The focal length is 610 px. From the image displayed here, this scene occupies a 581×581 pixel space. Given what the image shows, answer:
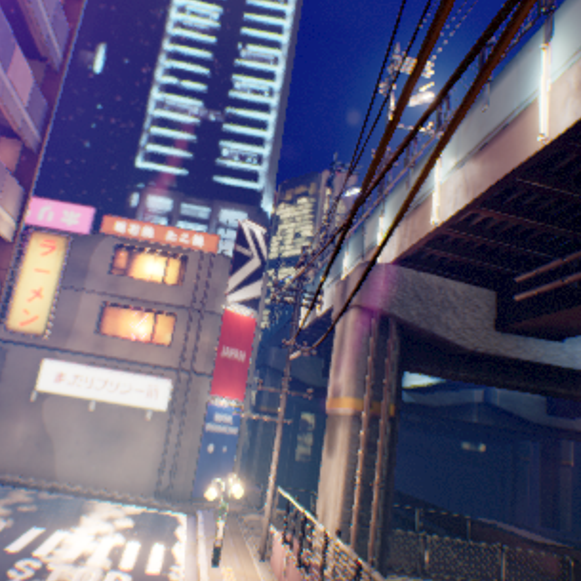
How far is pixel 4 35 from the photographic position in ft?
50.7

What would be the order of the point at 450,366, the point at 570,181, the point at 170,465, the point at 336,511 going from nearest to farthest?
the point at 570,181 → the point at 336,511 → the point at 450,366 → the point at 170,465

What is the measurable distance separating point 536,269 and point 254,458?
30.8 metres

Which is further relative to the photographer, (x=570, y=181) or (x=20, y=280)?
(x=20, y=280)

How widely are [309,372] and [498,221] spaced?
100 ft

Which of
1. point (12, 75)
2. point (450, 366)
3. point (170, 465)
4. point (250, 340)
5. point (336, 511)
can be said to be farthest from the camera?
point (250, 340)

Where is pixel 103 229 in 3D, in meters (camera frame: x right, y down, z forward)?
(-9.46, -3.15, 30.00)

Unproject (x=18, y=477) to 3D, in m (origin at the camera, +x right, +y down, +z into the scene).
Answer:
(-12.02, 8.09, 26.82)

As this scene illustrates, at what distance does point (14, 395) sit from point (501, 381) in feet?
69.4

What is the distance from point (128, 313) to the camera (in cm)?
3016

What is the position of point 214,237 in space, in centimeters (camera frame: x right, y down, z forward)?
(-396, -282, 3082)

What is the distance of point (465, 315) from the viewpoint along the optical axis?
63.4 feet

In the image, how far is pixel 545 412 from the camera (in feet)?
153

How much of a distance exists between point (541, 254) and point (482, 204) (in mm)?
2913

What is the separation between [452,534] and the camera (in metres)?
31.4

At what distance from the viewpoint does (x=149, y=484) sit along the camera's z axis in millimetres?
28367

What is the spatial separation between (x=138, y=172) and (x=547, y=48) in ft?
175

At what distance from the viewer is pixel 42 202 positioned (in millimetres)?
29658

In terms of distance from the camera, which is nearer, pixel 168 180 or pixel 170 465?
pixel 170 465

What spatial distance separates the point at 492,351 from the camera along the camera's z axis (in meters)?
19.2

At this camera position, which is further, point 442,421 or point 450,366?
point 442,421

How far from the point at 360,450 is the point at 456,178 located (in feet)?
27.5

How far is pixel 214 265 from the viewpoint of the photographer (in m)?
30.7
